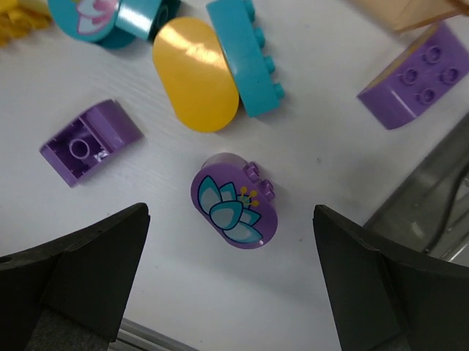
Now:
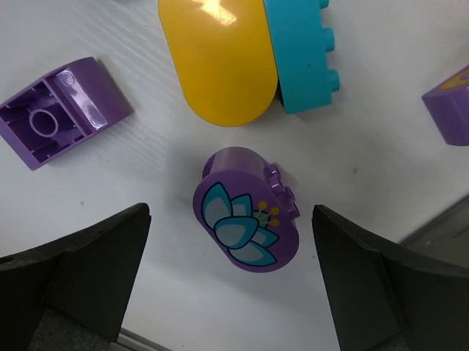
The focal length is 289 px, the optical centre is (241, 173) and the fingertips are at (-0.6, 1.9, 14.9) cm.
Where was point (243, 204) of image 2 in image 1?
[229, 190]
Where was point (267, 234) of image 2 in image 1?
[251, 214]
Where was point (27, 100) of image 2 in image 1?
[69, 135]
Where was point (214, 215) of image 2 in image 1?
[208, 202]
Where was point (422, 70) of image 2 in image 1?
[352, 76]
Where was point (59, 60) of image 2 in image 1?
[88, 105]
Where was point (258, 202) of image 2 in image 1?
[240, 188]
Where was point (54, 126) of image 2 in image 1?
[87, 150]
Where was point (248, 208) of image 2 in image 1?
[233, 194]
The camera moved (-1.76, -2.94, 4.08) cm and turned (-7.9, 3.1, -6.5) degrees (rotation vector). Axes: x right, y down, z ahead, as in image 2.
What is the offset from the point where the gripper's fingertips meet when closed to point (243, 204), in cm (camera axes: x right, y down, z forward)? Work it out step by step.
In image 1: (229, 190)
Lens distortion: small
With the camera's turn undone = (229, 190) rotated by (7.9, -3.1, 6.5) degrees = (214, 148)
Shift in y = 148 - 204 = -56 px
Pixels from centre = 148 - 173 = -25 px
Depth = (focal length * move down - pixels from centre * move ahead) / shift = (289 * (-2.94) - (-25) * 4.08) / (-56) = (-849.66 - (-102)) / (-56) = -747.66 / (-56) = 13.4 cm
Right of the camera = (x - centre x) * depth / focal length = (243 - 241) * 13.4 / 289 = 0.1 cm
Down from the camera = (y - centre y) * depth / focal length = (204 - 173) * 13.4 / 289 = 1.4 cm
Offset = (right, down, depth) - fingertips = (0.1, 1.4, 13.4) - (-0.6, 1.9, 14.9) = (0.7, -0.5, -1.5) cm
Between the fingers? maybe
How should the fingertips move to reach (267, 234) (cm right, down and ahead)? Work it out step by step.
In image 1: (251, 214)
Lens distortion: small
With the camera's turn undone = (251, 214) rotated by (7.9, -3.1, 6.5) degrees = (233, 174)
Shift in y = 174 - 234 = -60 px
Pixels from centre = 174 - 173 = 1 px
Depth = (focal length * move down - pixels from centre * move ahead) / shift = (289 * (-2.94) - 1 * 4.08) / (-60) = (-849.66 - 4.08) / (-60) = -853.74 / (-60) = 14.2 cm
Right of the camera = (x - centre x) * depth / focal length = (267 - 241) * 14.2 / 289 = 1.3 cm
Down from the camera = (y - centre y) * depth / focal length = (234 - 173) * 14.2 / 289 = 3.0 cm
Offset = (right, down, depth) - fingertips = (1.3, 3.0, 14.2) - (-0.6, 1.9, 14.9) = (1.9, 1.1, -0.7) cm
Between the fingers? yes
